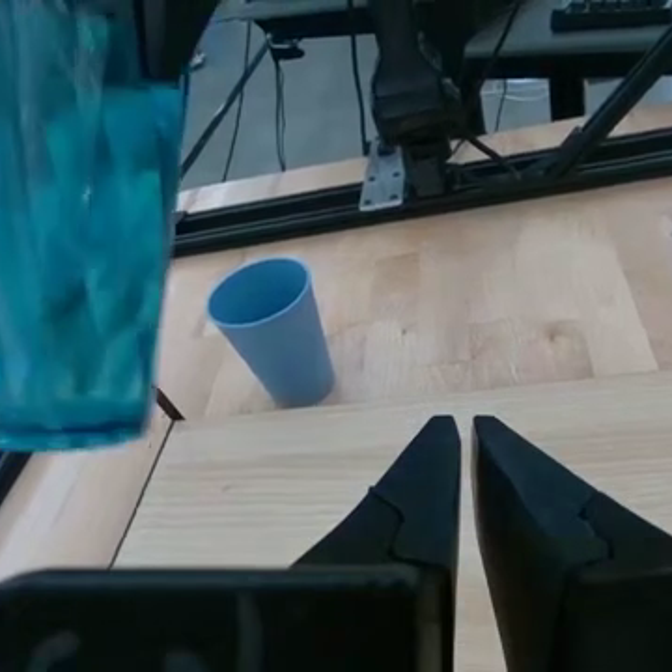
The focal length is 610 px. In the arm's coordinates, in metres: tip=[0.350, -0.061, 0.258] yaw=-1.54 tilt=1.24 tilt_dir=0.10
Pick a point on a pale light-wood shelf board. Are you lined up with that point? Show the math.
Pale light-wood shelf board: at (663, 437)
Spot straight below the gripper: below the picture
Gap right in the picture ≈ 0.101 m
Gap up in the picture ≈ 0.169 m
Picture right, in the arm's axes = (cos(yaw), sin(yaw)) = (cos(-1.54), sin(-1.54)) = (0.031, -1.000)
Picture up, in the arm's axes = (-sin(yaw), cos(yaw)) = (1.000, 0.031)
Move = gap right × picture right + gap up × picture up = 0.101 × (0.031, -1.000) + 0.169 × (1.000, 0.031) = (0.172, -0.096) m
Goal = tip + move = (0.350, -0.061) + (0.172, -0.096) = (0.522, -0.157) m
Length of the move = √(0.172² + (-0.096)²) = 0.197 m
Lined up (within 0.02 m)? 0.197 ≥ 0.02, so no
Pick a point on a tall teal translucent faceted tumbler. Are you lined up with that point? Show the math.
Tall teal translucent faceted tumbler: at (66, 124)
Spot straight below the gripper: below the picture
Gap right in the picture ≈ -0.132 m
Gap up in the picture ≈ 0.144 m
Picture right, in the arm's axes = (cos(yaw), sin(yaw)) = (cos(-1.54), sin(-1.54)) = (0.031, -1.000)
Picture up, in the arm's axes = (-sin(yaw), cos(yaw)) = (1.000, 0.031)
Move = gap right × picture right + gap up × picture up = -0.132 × (0.031, -1.000) + 0.144 × (1.000, 0.031) = (0.140, 0.136) m
Goal = tip + move = (0.350, -0.061) + (0.140, 0.136) = (0.490, 0.075) m
Length of the move = √(0.140² + 0.136²) = 0.195 m
Lined up (within 0.02 m)? 0.195 ≥ 0.02, so no
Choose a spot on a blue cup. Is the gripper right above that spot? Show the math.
Blue cup: at (295, 366)
Spot straight below the gripper: below the picture
Gap right in the picture ≈ -0.141 m
Gap up in the picture ≈ 0.278 m
Picture right, in the arm's axes = (cos(yaw), sin(yaw)) = (cos(-1.54), sin(-1.54)) = (0.031, -1.000)
Picture up, in the arm's axes = (-sin(yaw), cos(yaw)) = (1.000, 0.031)
Move = gap right × picture right + gap up × picture up = -0.141 × (0.031, -1.000) + 0.278 × (1.000, 0.031) = (0.274, 0.150) m
Goal = tip + move = (0.350, -0.061) + (0.274, 0.150) = (0.624, 0.089) m
Length of the move = √(0.274² + 0.150²) = 0.312 m
Lined up (within 0.02 m)? 0.312 ≥ 0.02, so no
